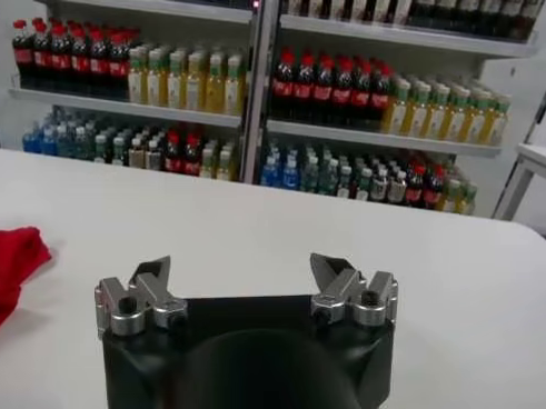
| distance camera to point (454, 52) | 1.64 metres. |
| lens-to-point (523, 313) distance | 0.43 metres. |
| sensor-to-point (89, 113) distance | 1.61 metres. |
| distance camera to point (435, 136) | 1.44 metres. |
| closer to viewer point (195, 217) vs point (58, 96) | Point (195, 217). |
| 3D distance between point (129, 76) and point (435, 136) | 1.18 metres. |
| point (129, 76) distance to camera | 1.35 metres. |
